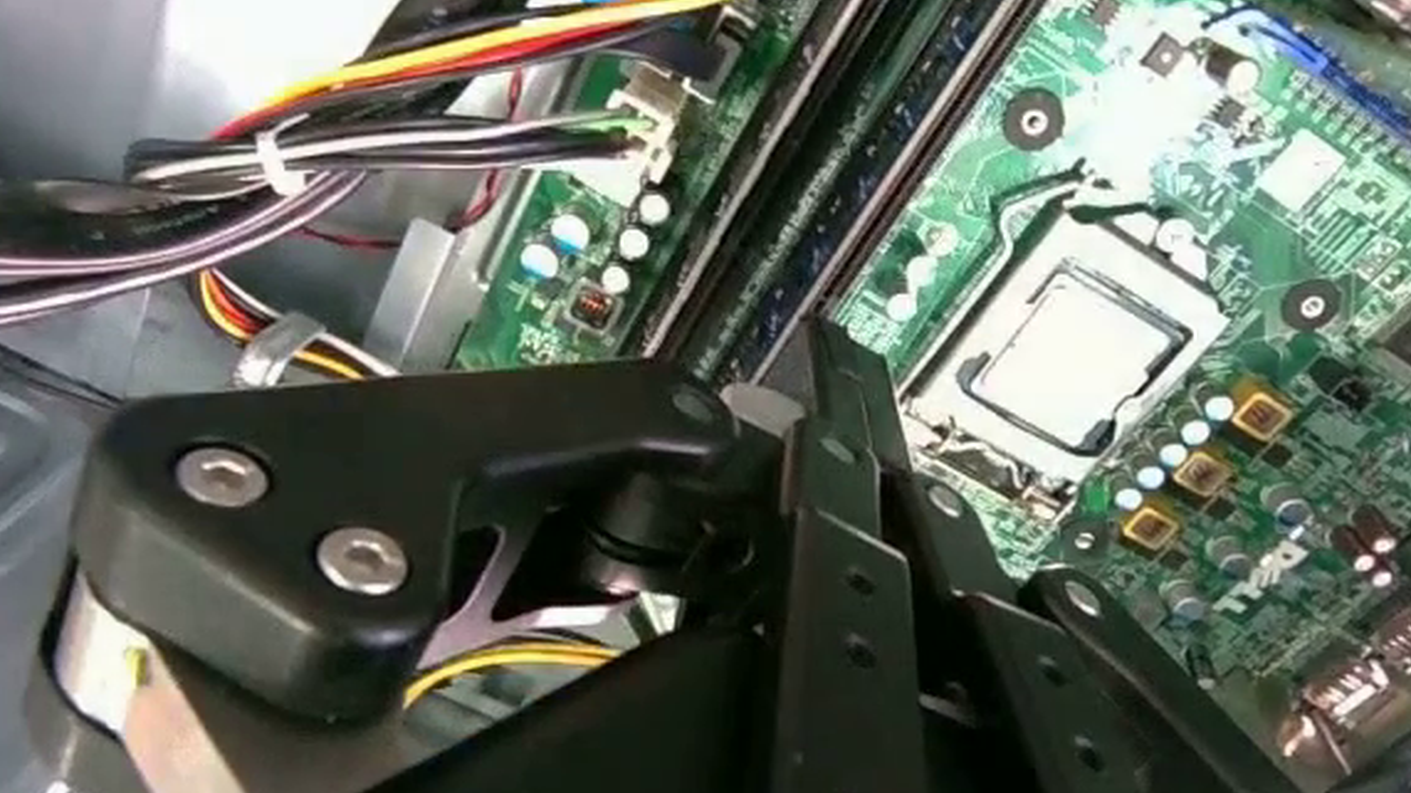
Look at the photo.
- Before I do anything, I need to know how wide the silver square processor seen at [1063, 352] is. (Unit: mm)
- 55 millimeters
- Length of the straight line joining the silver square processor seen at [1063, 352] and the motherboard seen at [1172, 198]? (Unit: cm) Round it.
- 4 centimeters
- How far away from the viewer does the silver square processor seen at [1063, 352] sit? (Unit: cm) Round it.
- 21 centimeters
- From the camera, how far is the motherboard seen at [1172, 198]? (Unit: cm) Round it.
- 20 centimeters
